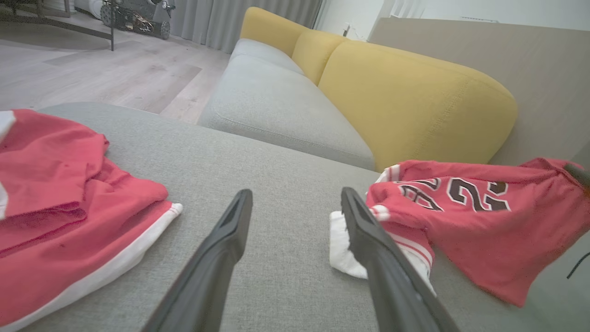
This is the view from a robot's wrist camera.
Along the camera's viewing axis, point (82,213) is 17.6 centimeters out.
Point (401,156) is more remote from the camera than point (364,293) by 48.2 centimeters.
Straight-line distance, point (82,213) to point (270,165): 23.9 centimeters.
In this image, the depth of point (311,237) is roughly 26.4 centimeters.
